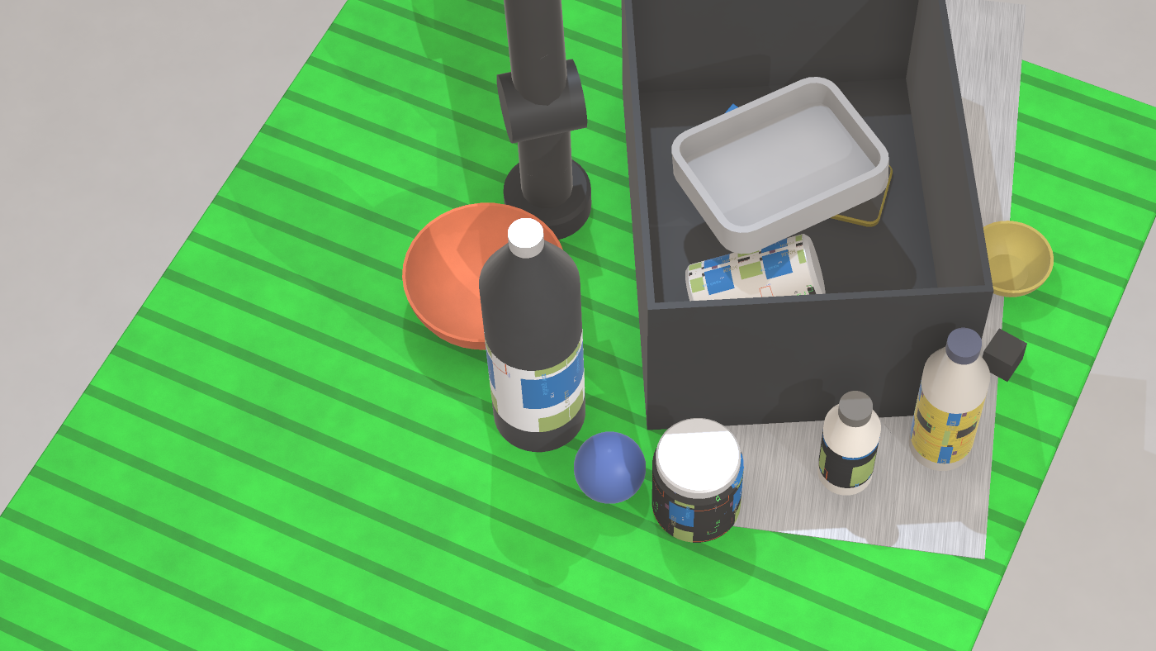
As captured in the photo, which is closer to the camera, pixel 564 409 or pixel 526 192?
pixel 564 409

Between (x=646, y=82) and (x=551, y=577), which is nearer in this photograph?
(x=551, y=577)

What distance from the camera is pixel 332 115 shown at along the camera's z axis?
237.1cm

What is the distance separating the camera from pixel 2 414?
9.792 ft

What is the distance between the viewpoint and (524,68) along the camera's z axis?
6.841 feet

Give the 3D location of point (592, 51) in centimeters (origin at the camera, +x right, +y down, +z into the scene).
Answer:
(1.5, -28.7, 240.6)

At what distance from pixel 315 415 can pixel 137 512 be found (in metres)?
0.189

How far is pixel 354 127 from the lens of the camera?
2363mm

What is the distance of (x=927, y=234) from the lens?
7.464 ft

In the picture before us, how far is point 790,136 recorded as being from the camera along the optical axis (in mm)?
2219

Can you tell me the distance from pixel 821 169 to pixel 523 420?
1.237 feet

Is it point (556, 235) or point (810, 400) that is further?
point (556, 235)

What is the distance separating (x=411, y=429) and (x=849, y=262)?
462mm

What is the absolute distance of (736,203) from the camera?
85.71 inches

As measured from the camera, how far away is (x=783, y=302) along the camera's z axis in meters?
1.985

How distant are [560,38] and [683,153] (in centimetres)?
20.1

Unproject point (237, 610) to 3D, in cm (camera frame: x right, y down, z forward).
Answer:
(-31.0, 26.0, 208.9)
